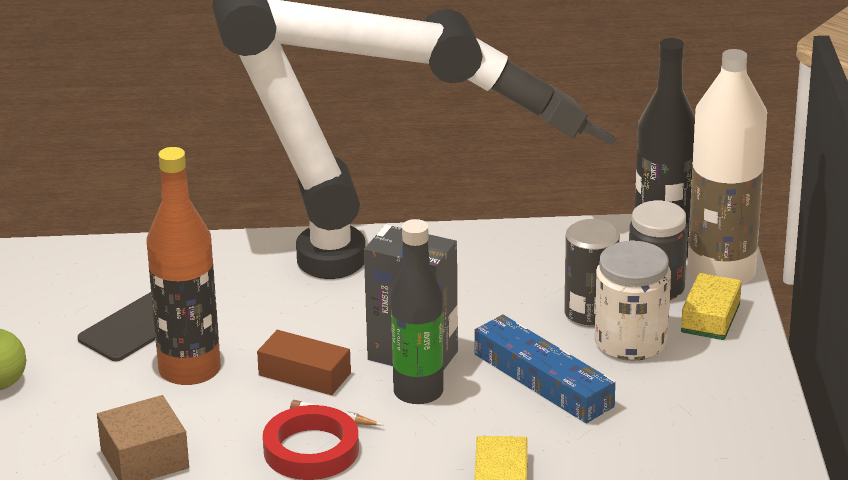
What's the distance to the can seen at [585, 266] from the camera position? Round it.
around 2.9 metres

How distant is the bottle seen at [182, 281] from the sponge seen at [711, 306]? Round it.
around 0.7 metres

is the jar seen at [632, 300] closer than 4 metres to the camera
yes

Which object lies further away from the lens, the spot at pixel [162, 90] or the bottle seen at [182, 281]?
the spot at pixel [162, 90]

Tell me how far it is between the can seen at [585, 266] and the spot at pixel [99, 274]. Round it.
around 0.6 metres

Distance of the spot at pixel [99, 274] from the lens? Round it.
around 3.1 metres

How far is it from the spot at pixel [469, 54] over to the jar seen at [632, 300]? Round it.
around 0.4 metres

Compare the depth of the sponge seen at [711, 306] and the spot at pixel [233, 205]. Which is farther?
the spot at pixel [233, 205]

